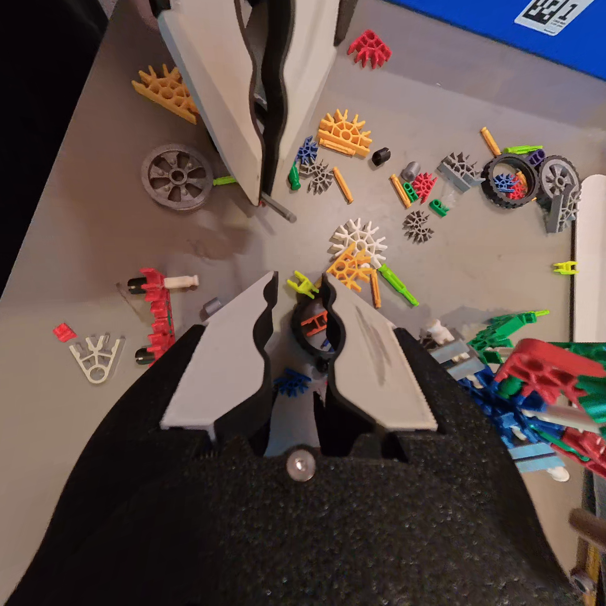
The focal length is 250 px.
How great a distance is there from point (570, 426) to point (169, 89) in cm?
24.9

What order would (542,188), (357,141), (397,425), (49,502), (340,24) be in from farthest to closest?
(542,188)
(357,141)
(49,502)
(340,24)
(397,425)

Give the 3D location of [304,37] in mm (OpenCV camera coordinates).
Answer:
(0, -95, 91)

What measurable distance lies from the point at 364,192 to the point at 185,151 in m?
0.116

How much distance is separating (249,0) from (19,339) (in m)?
0.190

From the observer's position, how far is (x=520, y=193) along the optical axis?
0.201 metres

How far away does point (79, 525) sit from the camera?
0.152ft

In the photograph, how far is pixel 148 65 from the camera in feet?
0.507

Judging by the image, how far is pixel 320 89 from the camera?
0.346 feet

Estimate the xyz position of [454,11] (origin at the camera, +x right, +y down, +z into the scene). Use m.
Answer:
(0.117, -0.226, 0.197)

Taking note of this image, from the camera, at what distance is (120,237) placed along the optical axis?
14.3 cm

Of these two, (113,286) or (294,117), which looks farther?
(113,286)

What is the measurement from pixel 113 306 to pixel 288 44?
144mm

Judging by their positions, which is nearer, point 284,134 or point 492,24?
point 284,134

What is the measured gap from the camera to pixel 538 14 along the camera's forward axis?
0.193m

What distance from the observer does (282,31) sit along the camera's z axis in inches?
3.55

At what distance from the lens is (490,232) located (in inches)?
7.73
